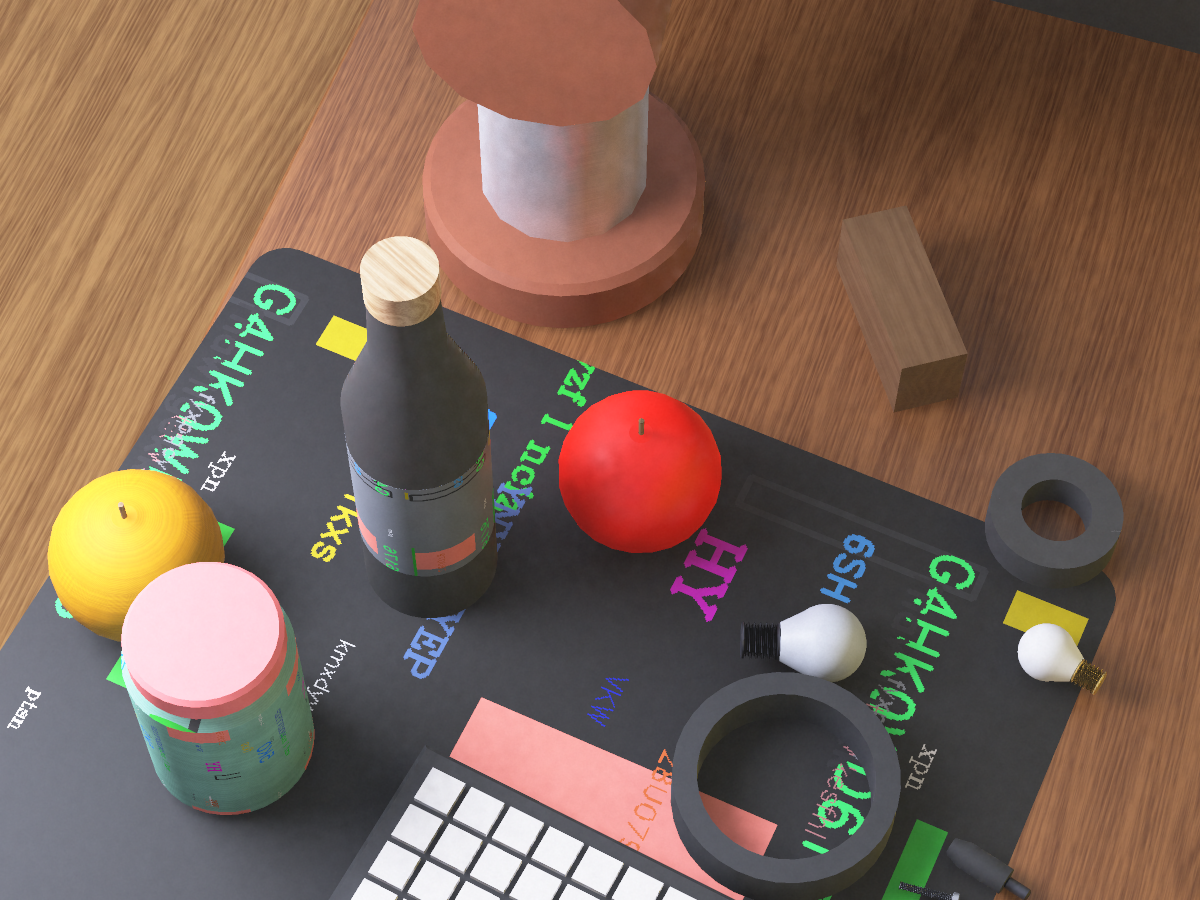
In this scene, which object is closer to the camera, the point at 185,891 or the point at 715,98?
the point at 185,891

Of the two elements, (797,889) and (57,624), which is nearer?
(797,889)

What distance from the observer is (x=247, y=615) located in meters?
1.059

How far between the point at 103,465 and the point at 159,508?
1.034m

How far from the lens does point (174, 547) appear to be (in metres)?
1.126

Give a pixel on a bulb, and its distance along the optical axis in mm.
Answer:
[811, 642], 1141 mm

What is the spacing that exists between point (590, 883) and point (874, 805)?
124mm

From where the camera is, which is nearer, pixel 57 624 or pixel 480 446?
pixel 480 446

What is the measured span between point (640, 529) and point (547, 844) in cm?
14.5

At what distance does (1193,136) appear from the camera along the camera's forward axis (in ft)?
4.334

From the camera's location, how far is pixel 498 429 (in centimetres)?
123.2

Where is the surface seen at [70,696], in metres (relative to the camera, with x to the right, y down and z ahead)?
(-0.233, 0.109, 1.161)

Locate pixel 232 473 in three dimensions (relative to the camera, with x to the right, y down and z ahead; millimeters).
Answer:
(-170, 11, 1219)

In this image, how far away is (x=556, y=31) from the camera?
1.086 meters

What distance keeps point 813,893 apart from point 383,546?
0.769ft

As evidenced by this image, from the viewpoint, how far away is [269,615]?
3.474ft

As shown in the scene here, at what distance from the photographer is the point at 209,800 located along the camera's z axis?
111.3 cm

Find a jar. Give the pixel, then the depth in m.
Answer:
[217, 687], 1.042 m

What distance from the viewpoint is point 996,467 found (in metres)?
1.222
